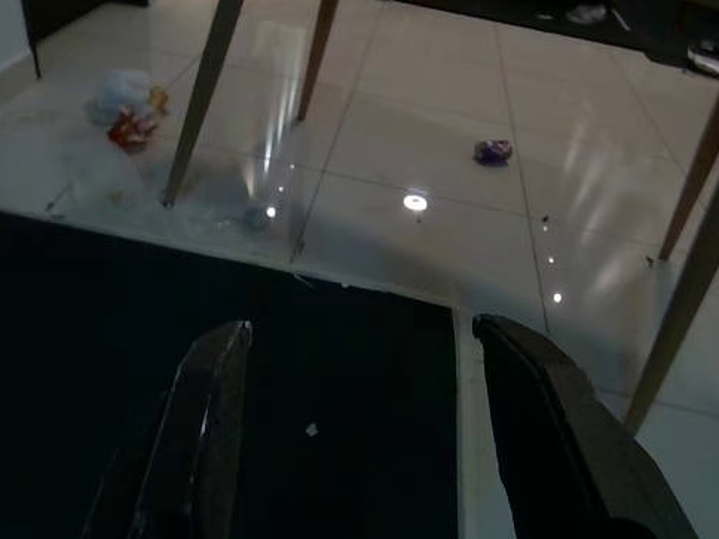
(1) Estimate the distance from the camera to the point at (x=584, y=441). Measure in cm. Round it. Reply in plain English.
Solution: 8 cm, roughly.
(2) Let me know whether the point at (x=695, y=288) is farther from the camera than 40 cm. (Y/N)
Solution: Y.
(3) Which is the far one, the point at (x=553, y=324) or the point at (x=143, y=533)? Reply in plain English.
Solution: That would be the point at (x=553, y=324).
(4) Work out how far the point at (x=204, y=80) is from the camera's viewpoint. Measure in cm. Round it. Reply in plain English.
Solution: Roughly 110 cm from the viewpoint.
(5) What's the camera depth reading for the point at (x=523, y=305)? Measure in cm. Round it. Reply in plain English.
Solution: I'd estimate 123 cm.
